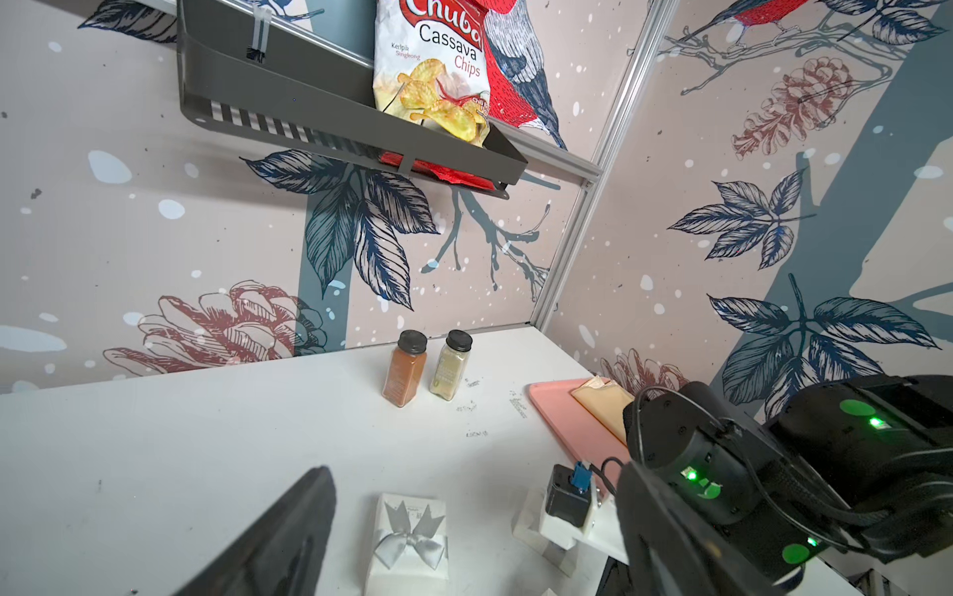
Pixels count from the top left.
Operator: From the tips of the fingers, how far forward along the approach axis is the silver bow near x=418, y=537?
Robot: 12.7cm.
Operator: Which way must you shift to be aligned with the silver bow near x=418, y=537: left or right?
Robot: Left.
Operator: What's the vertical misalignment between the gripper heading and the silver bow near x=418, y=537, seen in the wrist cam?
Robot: 25.8cm down.
